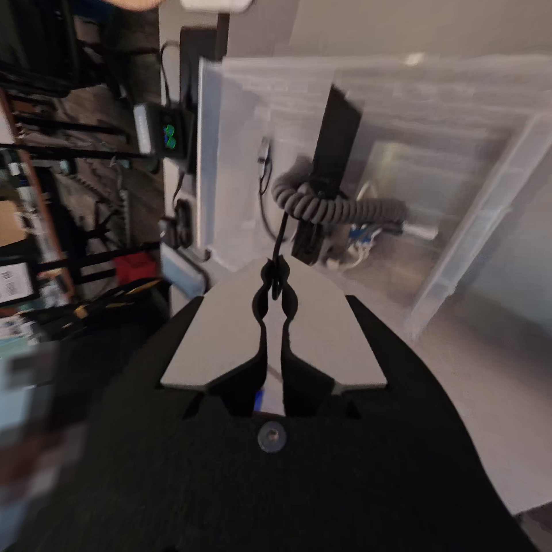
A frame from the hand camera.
Operator: Depth reading at the framed sheet seen at [13, 282]? Reply in plain English.
Robot: I'd estimate 25.0 inches.
Operator: Is the surface at [530, 359] further back in the scene than the surface at [285, 354]?
Robot: yep
Operator: how far away is the framed sheet seen at [13, 282] from the surface at [285, 354]
Reply in plain English.
Robot: ~36.1 inches
Operator: Which is at less depth: the surface at [83, 140] or the surface at [401, 313]? Reply in plain English.
Robot: The nearer one is the surface at [401, 313].
Operator: Determine whether the surface at [146, 13] is positioned at a distance of less than 24 inches from the camera.
Robot: nope
